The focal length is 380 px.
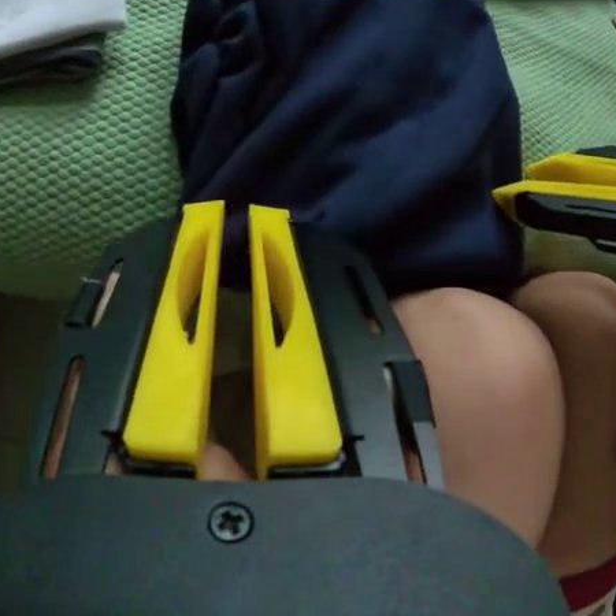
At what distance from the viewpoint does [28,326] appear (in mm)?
552

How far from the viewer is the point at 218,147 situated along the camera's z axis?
18.5 cm

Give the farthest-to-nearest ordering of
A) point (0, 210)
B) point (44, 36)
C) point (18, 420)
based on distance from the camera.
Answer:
point (18, 420) > point (0, 210) > point (44, 36)

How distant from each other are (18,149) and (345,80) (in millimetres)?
201

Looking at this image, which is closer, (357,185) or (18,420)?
(357,185)

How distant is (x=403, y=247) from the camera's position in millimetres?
228

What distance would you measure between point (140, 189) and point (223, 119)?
0.216 ft

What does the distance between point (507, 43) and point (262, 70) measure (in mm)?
266

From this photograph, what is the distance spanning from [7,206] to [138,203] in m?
0.085

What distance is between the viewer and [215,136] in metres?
0.183

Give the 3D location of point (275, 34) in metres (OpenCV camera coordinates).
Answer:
(-0.013, -0.145, 0.172)

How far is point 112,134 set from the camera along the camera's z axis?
0.189m

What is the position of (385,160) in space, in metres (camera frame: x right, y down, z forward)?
(0.047, -0.082, 0.210)

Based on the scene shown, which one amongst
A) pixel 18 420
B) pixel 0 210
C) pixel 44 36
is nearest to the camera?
pixel 44 36

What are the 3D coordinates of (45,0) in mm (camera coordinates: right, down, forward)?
(-160, -188, 149)

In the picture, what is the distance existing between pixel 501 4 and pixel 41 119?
1.393 ft

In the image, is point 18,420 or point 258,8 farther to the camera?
point 18,420

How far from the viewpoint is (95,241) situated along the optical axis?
0.668 feet

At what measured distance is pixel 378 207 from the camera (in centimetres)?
20.7

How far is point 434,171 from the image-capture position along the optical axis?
0.215m

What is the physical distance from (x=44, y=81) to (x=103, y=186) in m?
0.084

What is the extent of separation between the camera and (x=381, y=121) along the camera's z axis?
21.1 centimetres

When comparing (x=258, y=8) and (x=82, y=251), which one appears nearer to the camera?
(x=258, y=8)
